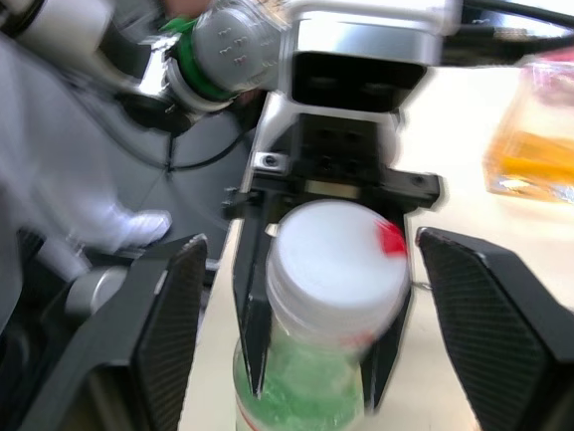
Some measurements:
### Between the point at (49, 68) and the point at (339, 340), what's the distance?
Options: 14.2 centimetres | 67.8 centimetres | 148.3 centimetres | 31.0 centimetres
31.0 centimetres

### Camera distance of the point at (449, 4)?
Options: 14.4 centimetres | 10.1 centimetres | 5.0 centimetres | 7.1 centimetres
10.1 centimetres

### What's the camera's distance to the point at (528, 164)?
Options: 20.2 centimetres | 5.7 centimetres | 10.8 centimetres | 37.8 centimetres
37.8 centimetres

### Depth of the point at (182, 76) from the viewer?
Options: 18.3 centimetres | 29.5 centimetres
29.5 centimetres

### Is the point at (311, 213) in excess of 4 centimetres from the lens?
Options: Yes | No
Yes

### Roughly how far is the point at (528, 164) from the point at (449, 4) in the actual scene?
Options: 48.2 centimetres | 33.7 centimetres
33.7 centimetres

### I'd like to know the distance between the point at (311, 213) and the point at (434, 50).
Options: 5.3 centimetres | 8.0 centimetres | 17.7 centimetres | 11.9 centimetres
5.3 centimetres

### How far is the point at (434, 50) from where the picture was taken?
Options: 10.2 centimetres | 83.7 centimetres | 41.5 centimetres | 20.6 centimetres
10.2 centimetres

